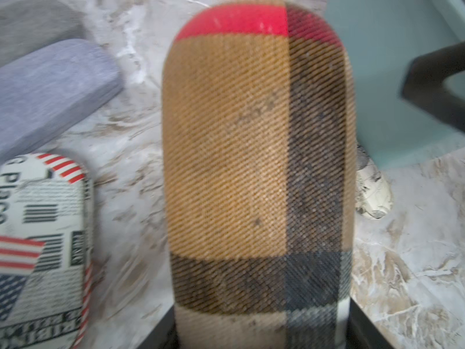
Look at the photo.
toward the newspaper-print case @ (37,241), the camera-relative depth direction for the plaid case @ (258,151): farther
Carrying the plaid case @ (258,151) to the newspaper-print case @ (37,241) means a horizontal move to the left in the frame.
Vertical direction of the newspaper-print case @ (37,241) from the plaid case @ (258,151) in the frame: down
